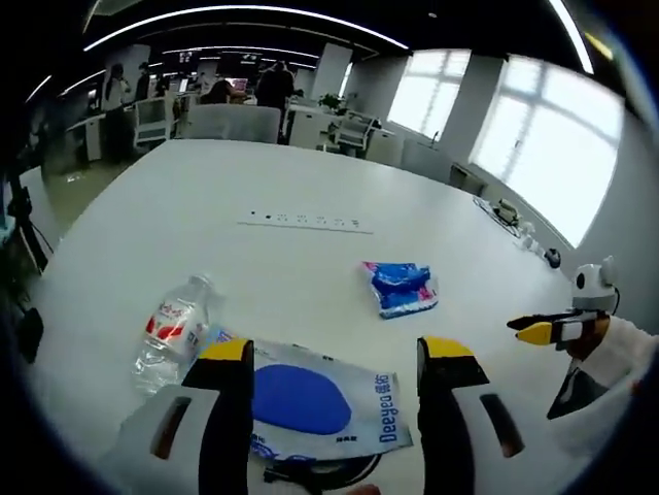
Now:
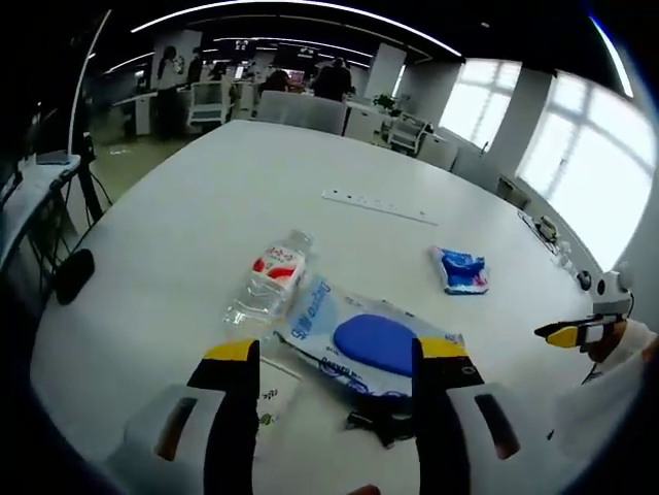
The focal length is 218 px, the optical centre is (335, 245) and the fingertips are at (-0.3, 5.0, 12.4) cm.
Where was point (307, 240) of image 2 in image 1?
[204, 285]
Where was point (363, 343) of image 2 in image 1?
[271, 401]
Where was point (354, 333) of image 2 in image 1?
[261, 390]
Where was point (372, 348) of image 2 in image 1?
[280, 405]
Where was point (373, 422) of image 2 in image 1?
[289, 477]
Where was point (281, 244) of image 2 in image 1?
[178, 294]
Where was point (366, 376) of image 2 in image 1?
[270, 438]
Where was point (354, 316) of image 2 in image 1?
[259, 368]
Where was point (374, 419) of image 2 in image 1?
[289, 474]
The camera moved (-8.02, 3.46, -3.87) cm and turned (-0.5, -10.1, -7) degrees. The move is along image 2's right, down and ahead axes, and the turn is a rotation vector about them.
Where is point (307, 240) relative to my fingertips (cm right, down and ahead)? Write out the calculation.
Match in image 1: (204, 285)
Lens distortion: too large to triangulate
Estimated depth ≈ 27.8 cm
Right of the camera = (x − centre x) × depth / focal length = (307 − 335) × 27.8 / 218 = -3.6 cm
Down from the camera = (y − centre y) × depth / focal length = (240 − 245) × 27.8 / 218 = -0.6 cm
Offset = (right, down, depth) − fingertips = (-3.6, -0.6, 27.8) − (-0.3, 5.0, 12.4) = (-3.3, -5.6, 15.4) cm
If I closed now, would that point be between the fingertips? no
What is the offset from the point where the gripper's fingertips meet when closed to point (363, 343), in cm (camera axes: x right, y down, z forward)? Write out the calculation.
Match in image 1: (271, 401)
Lens distortion: too large to triangulate
Estimated depth ≈ 20.2 cm
Right of the camera ≈ 2.8 cm
Down from the camera ≈ 9.9 cm
Offset = (right, down, depth) − fingertips = (2.8, 9.9, 20.2) − (-0.3, 5.0, 12.4) = (3.1, 4.9, 7.8) cm
If I closed now, would that point be between the fingertips? no
